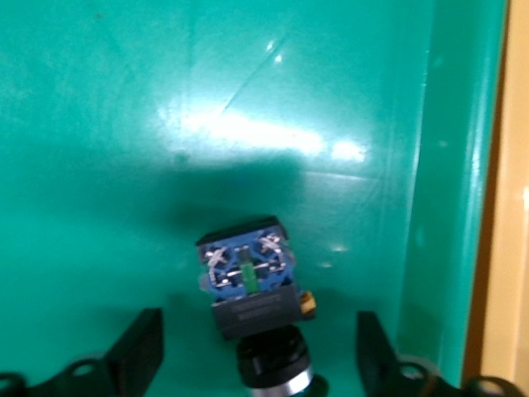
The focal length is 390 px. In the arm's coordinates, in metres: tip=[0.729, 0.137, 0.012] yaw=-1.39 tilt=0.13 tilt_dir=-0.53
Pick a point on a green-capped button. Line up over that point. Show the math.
Green-capped button: at (255, 308)
Where the gripper would land: (262, 325)
Offset right in the picture ≈ -0.003 m
Offset up in the picture ≈ 0.012 m
Picture right, in the arm's axes = (cos(yaw), sin(yaw)) = (cos(-1.39), sin(-1.39)) = (0.180, -0.984)
Picture up, in the arm's axes = (-sin(yaw), cos(yaw)) = (0.984, 0.180)
Move = offset right * picture right + offset up * picture up = -0.003 * (0.180, -0.984) + 0.012 * (0.984, 0.180) = (0.011, 0.005) m
New position = tip + move = (0.729, 0.137) + (0.011, 0.005) = (0.740, 0.142) m
Distance to move = sqrt(0.011^2 + 0.005^2) = 0.012 m
Already lined up (within 0.02 m)? 0.012 < 0.02, so yes
